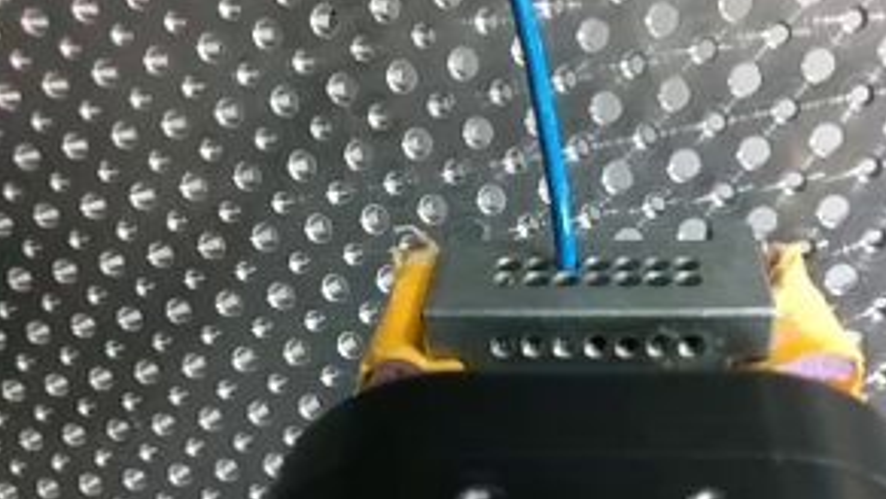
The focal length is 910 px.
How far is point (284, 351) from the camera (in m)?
0.314
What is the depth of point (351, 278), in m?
0.300
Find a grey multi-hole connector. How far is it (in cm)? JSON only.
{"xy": [662, 302], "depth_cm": 11.2}
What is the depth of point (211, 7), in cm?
28.3
